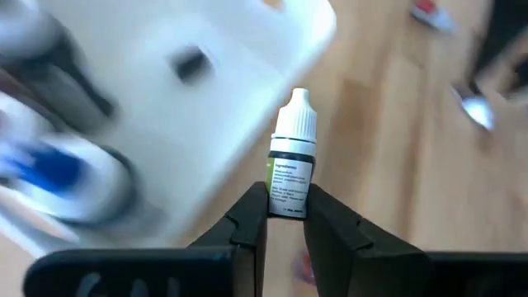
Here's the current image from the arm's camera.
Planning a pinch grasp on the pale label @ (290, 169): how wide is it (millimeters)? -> Approximately 15 mm.
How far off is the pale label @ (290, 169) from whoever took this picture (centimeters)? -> Its depth is about 9.3 cm.
